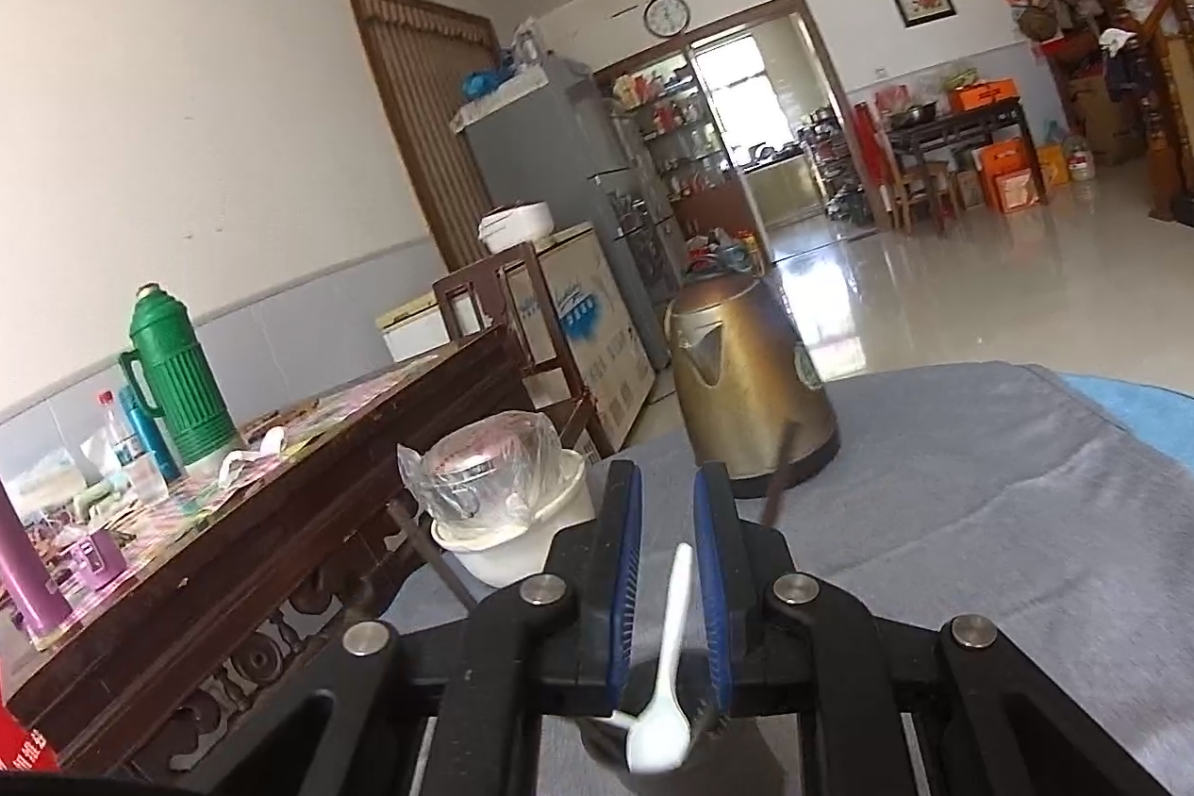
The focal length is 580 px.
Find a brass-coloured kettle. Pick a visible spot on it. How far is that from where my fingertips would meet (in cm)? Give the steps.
Where the fingertips would meet: pixel (664, 484), depth ~ 12.9 cm
Brass-coloured kettle: pixel (742, 367), depth ~ 53.8 cm
Ahead = object depth - fingertip depth = 53.8 - 12.9 = 40.9 cm
Right of the fingertips ~ 7.6 cm
Down from the fingertips ~ 0.3 cm
Distance = sqrt(ahead**2 + right**2 + down**2) = sqrt(40.9**2 + 7.6**2 + 0.3**2) = 41.6 cm
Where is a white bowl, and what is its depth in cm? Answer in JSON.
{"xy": [511, 555], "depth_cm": 51.5}
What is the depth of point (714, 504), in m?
0.10
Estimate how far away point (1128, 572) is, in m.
0.26
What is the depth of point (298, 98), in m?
1.89
